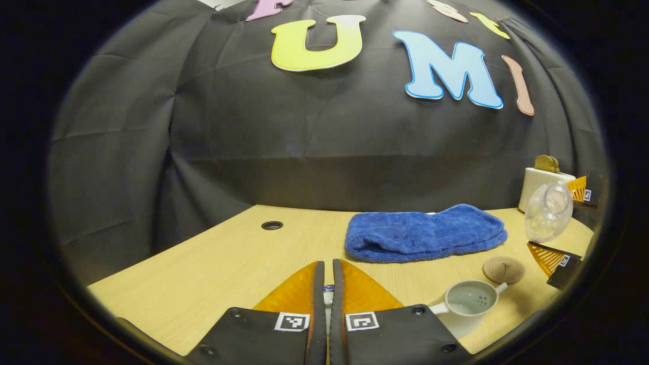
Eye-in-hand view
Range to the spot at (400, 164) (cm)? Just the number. 51.3
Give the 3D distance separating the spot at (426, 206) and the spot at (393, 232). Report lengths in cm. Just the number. 24.5
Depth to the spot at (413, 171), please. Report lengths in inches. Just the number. 20.0
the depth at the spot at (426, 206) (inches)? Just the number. 20.7
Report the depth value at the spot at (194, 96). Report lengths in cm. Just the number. 56.1
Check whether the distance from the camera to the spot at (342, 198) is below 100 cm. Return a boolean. true
